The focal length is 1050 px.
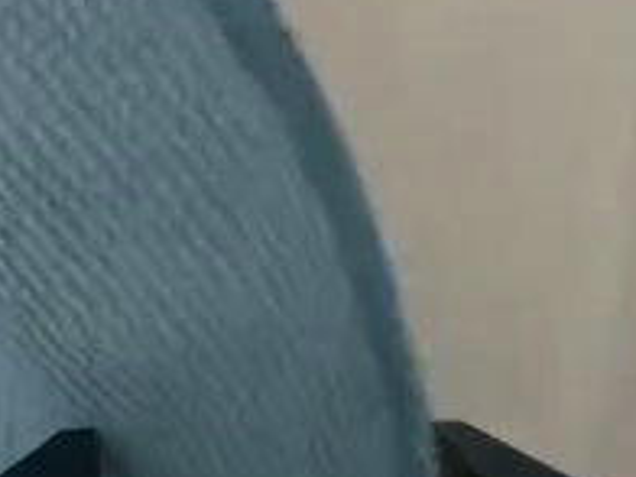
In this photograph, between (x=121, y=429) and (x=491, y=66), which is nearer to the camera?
(x=121, y=429)

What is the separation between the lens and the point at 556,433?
13.6 centimetres

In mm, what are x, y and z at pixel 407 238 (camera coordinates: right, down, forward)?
(11, 0, 141)

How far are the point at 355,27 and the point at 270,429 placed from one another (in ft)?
0.203

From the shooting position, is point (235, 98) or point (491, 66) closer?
point (235, 98)

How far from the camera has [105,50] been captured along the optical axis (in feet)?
0.360

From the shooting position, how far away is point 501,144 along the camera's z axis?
0.150 m

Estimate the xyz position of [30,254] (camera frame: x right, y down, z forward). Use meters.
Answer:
(-0.032, 0.002, 0.114)

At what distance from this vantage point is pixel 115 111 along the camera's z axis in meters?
0.111

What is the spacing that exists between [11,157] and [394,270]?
5.2 cm

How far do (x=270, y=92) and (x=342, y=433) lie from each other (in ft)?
0.126

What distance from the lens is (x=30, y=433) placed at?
0.380ft

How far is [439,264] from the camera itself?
5.55 inches

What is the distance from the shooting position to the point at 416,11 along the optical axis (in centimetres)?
15.5

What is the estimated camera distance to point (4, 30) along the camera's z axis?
110mm

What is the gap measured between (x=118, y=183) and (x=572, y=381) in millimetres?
64

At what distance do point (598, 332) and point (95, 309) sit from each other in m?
0.066

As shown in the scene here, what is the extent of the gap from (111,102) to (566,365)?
6.8 cm

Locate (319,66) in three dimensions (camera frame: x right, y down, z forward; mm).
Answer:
(0, -24, 148)

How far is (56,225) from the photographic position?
0.373 feet
